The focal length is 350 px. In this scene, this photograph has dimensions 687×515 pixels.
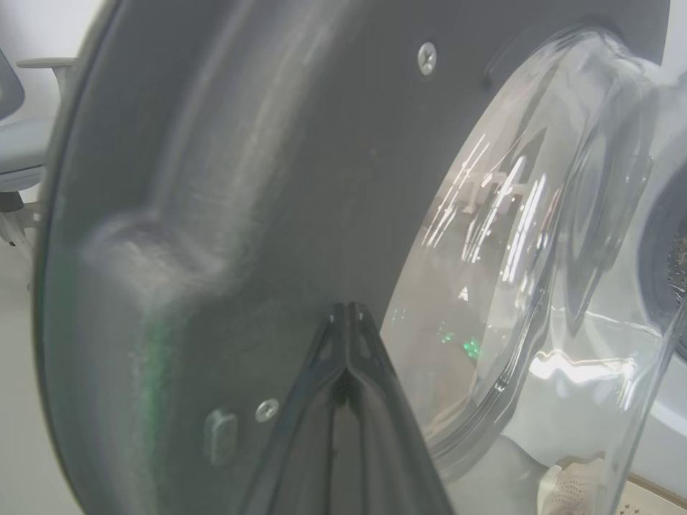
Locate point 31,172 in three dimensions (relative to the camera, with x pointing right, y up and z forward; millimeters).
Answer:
(-765, 210, 867)

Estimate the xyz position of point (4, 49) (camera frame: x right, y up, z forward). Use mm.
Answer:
(-951, 584, 958)

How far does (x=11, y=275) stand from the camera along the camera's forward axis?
1.015 metres

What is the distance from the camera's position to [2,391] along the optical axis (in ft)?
2.245

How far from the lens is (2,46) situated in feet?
3.123

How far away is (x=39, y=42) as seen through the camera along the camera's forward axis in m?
0.979

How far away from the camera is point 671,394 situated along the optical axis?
400mm

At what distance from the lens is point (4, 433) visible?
2.008 feet

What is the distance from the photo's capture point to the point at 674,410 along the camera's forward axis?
400mm

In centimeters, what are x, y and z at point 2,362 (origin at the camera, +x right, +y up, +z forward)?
(-71.6, -22.1, 74.5)

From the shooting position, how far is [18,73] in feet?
3.290

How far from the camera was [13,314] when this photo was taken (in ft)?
2.865
